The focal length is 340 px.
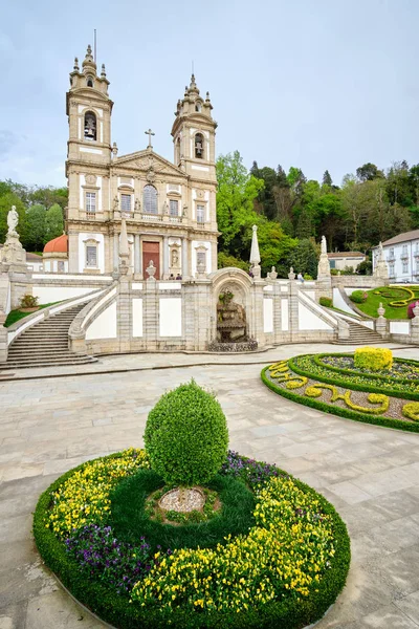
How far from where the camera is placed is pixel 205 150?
4203cm

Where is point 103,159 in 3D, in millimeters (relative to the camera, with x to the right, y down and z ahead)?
(-11505, -16719, 36969)

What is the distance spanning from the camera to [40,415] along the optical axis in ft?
31.2

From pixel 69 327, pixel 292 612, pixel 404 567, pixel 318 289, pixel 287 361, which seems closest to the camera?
pixel 292 612

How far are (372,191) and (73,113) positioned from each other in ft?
191

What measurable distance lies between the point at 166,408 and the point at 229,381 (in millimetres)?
9738

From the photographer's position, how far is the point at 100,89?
37438 mm

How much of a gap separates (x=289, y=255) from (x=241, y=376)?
1558 inches

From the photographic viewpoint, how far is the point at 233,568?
11.4ft

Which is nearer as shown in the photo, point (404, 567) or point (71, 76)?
point (404, 567)

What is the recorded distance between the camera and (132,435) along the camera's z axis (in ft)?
26.2

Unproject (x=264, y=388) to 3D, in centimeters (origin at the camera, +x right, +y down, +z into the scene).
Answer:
(203, 273, 1261)

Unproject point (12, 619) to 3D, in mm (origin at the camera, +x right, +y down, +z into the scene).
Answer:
(-1865, 2874, 3227)

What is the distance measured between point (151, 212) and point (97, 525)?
37.6m

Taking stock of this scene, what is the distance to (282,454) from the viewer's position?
6.95 meters

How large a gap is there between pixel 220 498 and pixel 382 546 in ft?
6.92

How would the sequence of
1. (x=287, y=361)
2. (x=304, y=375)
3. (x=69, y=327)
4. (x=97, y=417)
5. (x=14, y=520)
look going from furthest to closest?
(x=69, y=327), (x=287, y=361), (x=304, y=375), (x=97, y=417), (x=14, y=520)

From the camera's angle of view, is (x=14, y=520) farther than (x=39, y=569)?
Yes

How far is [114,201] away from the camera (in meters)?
35.7

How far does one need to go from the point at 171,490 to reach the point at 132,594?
188cm

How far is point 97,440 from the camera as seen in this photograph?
7.68 metres

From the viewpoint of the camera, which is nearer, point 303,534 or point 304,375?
point 303,534

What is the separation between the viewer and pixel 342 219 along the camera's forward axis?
236 ft
